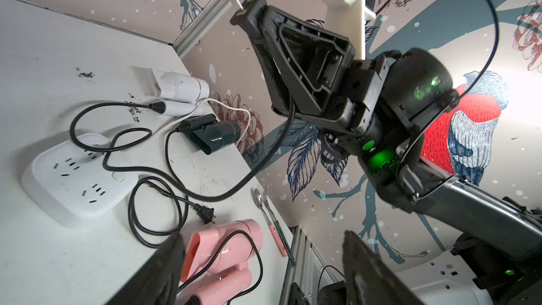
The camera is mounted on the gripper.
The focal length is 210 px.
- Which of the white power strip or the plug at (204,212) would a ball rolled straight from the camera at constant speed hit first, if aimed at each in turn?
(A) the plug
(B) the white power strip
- (B)
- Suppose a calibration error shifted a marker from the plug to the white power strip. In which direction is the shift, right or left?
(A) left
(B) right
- (A)
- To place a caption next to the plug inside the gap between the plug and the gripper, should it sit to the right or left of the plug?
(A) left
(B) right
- (B)
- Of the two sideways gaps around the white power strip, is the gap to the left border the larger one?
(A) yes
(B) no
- (B)
